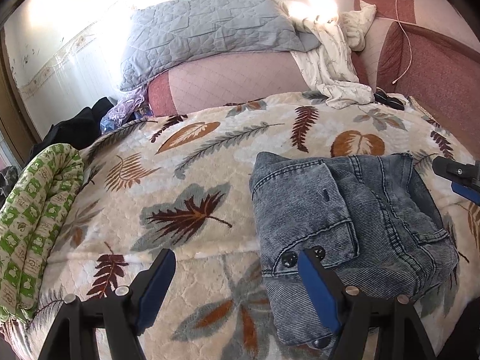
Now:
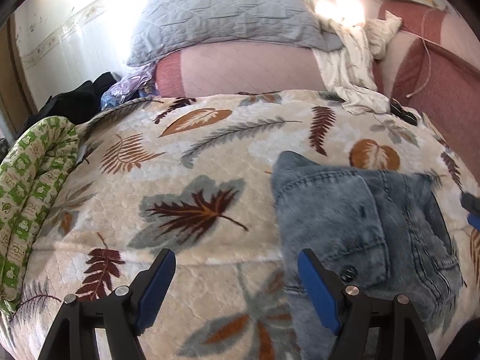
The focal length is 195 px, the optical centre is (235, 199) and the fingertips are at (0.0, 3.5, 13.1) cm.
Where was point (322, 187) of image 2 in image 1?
[288, 178]
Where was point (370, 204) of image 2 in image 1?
[333, 187]
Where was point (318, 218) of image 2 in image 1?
[284, 206]
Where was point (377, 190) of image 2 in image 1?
[344, 175]
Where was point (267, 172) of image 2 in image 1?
[249, 174]
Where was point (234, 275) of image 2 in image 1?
[220, 266]
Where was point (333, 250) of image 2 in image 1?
[300, 233]
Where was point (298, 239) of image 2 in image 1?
[268, 227]
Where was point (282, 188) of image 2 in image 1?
[256, 185]
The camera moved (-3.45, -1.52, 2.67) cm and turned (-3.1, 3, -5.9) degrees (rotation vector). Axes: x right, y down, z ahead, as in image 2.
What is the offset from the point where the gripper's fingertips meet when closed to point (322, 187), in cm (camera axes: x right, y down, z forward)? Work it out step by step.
In image 1: (288, 178)
Lens distortion: too large to triangulate
Depth ≈ 17.3 cm
Right of the camera ≈ 8.3 cm
Down from the camera ≈ -1.2 cm
Offset = (right, down, depth) − fingertips = (8.3, -1.2, 17.3) − (0.0, 3.5, 13.1) = (8.3, -4.7, 4.2) cm
Would the fingertips close on that exact spot? no
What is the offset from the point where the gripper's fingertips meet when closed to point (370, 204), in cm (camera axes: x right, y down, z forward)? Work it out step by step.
In image 1: (333, 187)
Lens distortion: too large to triangulate
Depth ≈ 13.7 cm
Right of the camera ≈ 11.5 cm
Down from the camera ≈ 0.4 cm
Offset = (right, down, depth) − fingertips = (11.5, 0.4, 13.7) − (0.0, 3.5, 13.1) = (11.5, -3.1, 0.6) cm
Would the fingertips close on that exact spot? no
